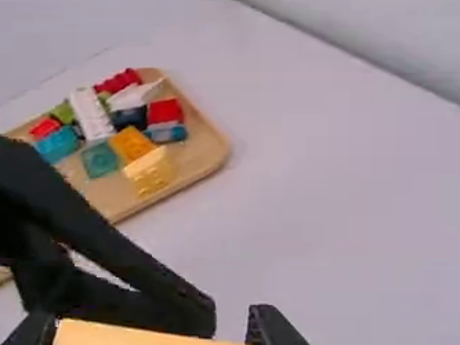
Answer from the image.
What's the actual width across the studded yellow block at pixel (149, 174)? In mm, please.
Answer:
42 millimeters
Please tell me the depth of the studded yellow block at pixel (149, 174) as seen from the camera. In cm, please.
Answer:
52.0 centimeters
